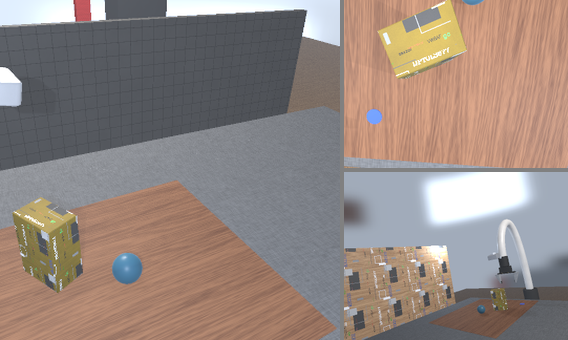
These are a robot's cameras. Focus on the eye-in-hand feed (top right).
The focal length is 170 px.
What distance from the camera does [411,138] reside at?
243mm

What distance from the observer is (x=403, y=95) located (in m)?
0.240

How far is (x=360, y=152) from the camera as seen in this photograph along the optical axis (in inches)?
8.92

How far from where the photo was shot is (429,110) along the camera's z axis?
24.8cm

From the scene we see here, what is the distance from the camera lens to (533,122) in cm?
28.2

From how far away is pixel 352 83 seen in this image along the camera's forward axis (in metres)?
0.223

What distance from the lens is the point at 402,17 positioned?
0.237 m

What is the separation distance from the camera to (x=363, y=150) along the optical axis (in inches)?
8.96

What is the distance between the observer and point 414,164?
0.246 metres
